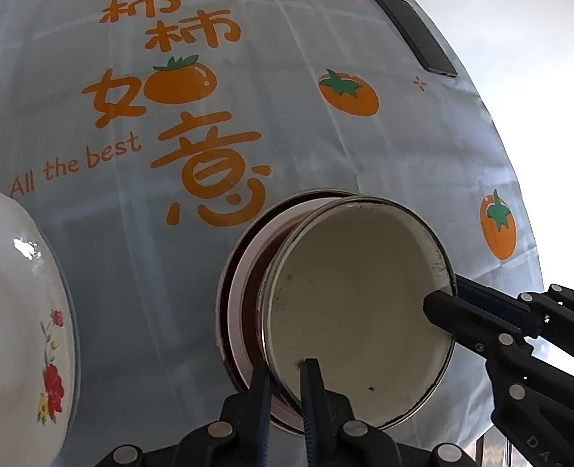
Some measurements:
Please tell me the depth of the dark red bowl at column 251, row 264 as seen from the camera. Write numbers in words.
Thirteen centimetres.
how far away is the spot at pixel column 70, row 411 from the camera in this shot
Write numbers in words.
Ten centimetres.
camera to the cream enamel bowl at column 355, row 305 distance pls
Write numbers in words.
Seventeen centimetres.
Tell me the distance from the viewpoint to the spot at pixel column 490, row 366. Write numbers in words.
Ten centimetres.
